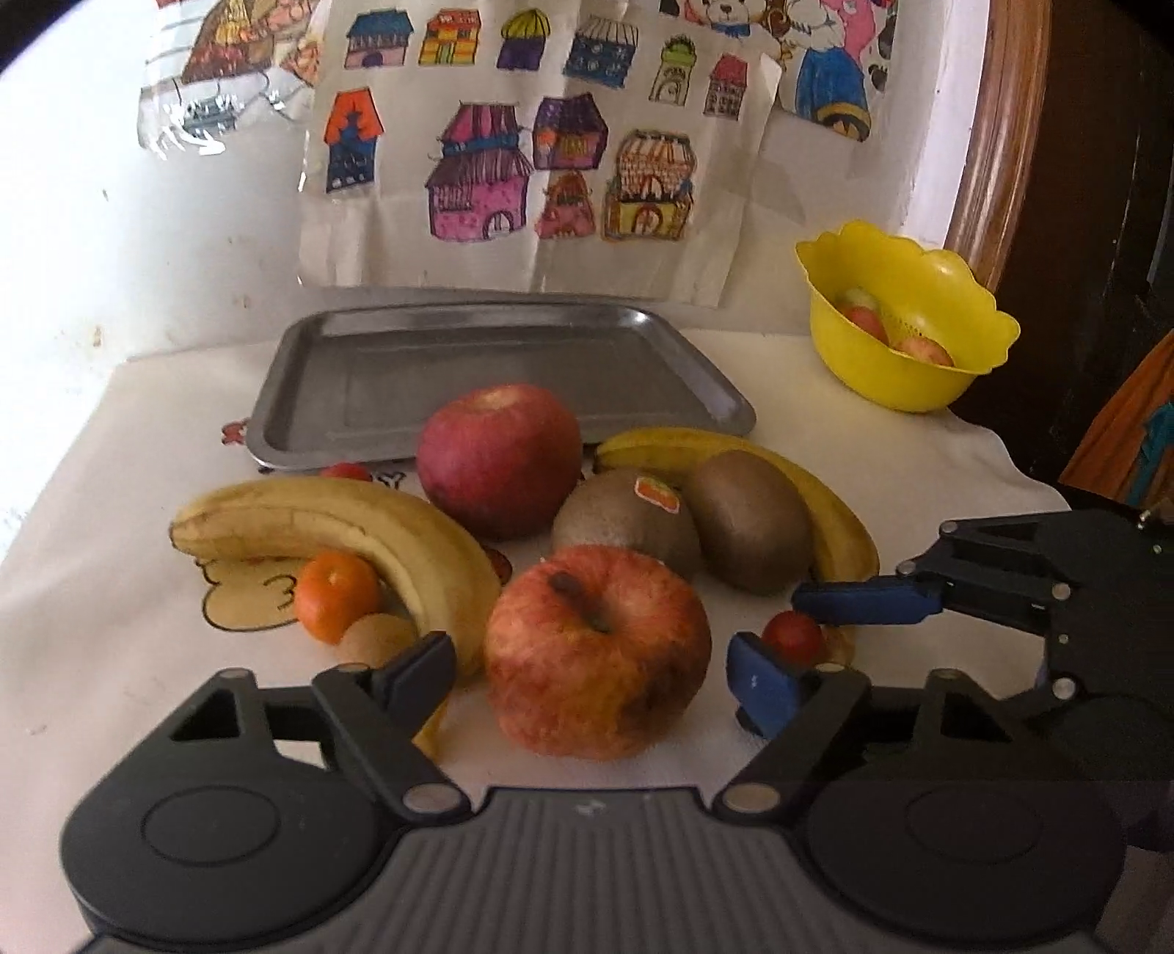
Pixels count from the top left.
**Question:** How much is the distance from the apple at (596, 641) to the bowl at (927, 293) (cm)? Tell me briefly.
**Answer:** Best guess: 54.6 centimeters.

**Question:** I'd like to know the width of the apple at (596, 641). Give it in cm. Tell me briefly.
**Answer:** About 6.1 centimeters.

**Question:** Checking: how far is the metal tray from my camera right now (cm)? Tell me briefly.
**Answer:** Around 32.4 centimeters.

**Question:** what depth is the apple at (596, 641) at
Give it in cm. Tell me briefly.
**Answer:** About 13.4 centimeters from the camera.

